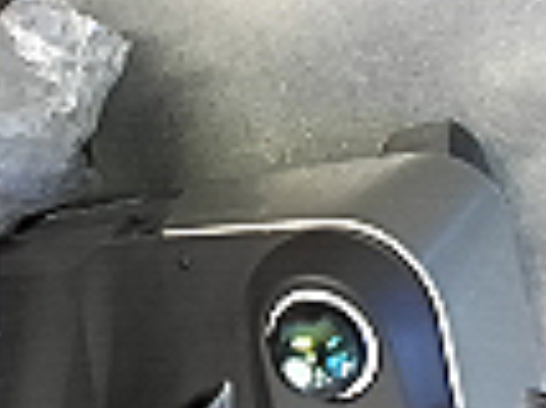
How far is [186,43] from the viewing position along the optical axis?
1.806 ft

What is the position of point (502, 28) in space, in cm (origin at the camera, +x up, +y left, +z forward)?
(15.4, -20.0, 38.2)

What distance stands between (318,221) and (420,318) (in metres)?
0.061

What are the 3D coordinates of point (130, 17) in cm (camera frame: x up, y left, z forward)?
(23.2, 17.6, 58.5)

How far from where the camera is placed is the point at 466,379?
0.643 ft

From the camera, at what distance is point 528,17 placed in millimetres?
371

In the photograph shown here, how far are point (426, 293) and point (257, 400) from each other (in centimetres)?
10.4

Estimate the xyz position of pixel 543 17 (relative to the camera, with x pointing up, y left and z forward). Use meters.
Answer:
(0.157, -0.227, 0.365)

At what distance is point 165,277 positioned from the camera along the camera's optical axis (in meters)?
0.266

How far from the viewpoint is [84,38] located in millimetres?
451

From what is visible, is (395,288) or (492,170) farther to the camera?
(492,170)

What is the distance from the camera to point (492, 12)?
384mm

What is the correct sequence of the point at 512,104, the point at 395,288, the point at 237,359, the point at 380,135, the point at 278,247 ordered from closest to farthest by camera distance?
the point at 395,288 → the point at 278,247 → the point at 237,359 → the point at 512,104 → the point at 380,135

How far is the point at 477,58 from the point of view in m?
0.398

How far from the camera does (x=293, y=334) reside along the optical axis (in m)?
0.201

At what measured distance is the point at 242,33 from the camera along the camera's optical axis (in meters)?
0.510

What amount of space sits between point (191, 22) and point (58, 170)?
0.224 m

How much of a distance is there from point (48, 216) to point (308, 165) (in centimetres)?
26.0

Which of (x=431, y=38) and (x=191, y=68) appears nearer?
(x=431, y=38)

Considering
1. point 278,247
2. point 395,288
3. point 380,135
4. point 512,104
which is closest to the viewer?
point 395,288

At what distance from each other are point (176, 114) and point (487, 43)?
363 mm

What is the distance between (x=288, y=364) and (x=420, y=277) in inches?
2.72

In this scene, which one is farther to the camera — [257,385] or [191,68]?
[191,68]
